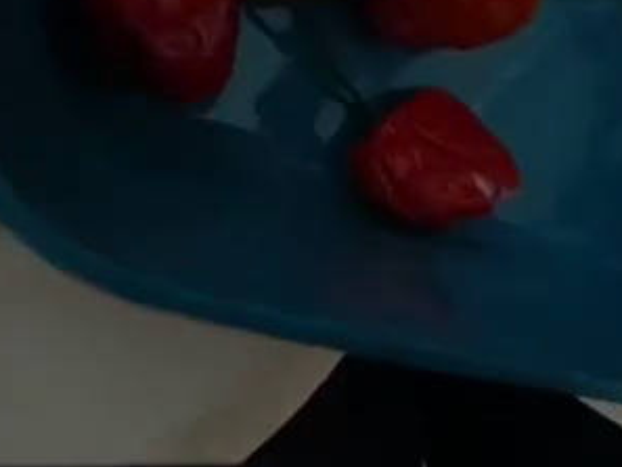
**Question:** how far is the spot at (262, 191) from the spot at (189, 5) in real life
Options: 8.4 cm | 3.2 cm | 5.2 cm
**Answer:** 3.2 cm

**Question:** Please tell me the depth of the spot at (415, 128) as seen from the camera.
Options: 56.7 cm | 33.2 cm | 11.4 cm | 19.5 cm
**Answer:** 11.4 cm

**Question:** what is distance of the spot at (340, 193) to the camera
Options: 12.2 cm | 25.3 cm
**Answer:** 12.2 cm

**Question:** In terms of depth, which comes first from the camera: the spot at (141, 403) or the spot at (189, 5)?
Options: the spot at (189, 5) | the spot at (141, 403)
**Answer:** the spot at (189, 5)

**Question:** Give me the direct distance from the spot at (340, 193) to the spot at (141, 403).
Options: 5.1 cm | 10.5 cm
**Answer:** 5.1 cm

